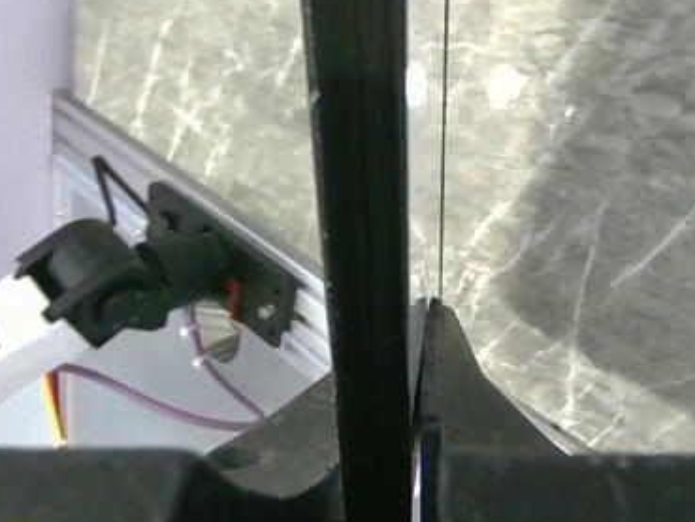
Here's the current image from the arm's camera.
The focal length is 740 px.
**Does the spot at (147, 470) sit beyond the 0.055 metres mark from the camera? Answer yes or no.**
no

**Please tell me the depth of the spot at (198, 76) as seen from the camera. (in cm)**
63.1 centimetres

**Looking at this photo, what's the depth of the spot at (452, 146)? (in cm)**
45.8 centimetres

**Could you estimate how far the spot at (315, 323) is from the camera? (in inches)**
23.6 inches

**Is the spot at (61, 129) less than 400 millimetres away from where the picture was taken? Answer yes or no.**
no

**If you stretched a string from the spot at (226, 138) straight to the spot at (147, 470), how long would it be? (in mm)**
606 millimetres

